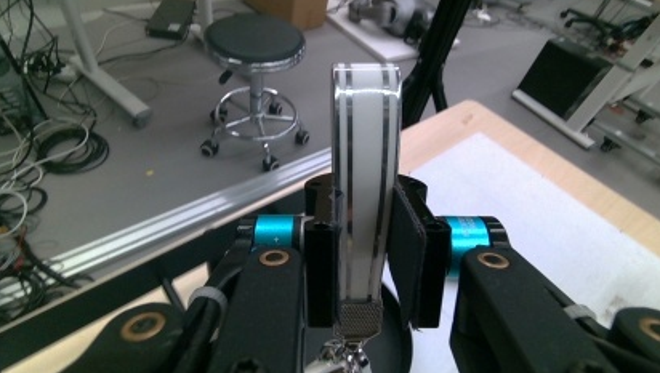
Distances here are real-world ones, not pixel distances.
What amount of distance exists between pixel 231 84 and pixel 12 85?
79.7cm

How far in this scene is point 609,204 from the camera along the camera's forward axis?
0.581 meters

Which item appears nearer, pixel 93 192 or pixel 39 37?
pixel 93 192

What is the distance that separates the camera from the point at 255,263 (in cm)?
6.9

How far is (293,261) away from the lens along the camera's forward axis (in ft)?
0.230

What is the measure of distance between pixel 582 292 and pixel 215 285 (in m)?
0.499

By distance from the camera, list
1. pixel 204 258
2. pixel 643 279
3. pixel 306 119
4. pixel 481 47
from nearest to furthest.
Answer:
pixel 204 258
pixel 643 279
pixel 306 119
pixel 481 47

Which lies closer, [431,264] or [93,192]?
[431,264]

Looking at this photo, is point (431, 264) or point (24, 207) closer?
point (431, 264)

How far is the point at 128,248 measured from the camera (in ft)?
3.395

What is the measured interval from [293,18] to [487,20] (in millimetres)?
1720

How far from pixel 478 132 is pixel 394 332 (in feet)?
1.473

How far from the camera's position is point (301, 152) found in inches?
56.47

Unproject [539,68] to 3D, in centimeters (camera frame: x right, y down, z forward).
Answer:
(116.0, -65.8, 192.2)

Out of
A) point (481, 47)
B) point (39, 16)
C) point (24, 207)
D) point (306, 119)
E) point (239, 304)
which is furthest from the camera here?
point (481, 47)

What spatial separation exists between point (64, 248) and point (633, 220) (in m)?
1.348

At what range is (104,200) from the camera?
1128mm

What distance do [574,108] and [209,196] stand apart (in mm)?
1907

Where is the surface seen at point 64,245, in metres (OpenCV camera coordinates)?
(-0.777, 0.174, 1.007)

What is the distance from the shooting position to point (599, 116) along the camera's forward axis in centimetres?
206.3

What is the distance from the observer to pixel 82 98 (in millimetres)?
1419

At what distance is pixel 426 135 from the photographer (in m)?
0.619

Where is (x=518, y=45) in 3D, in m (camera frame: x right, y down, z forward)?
(1.411, -1.058, 2.599)
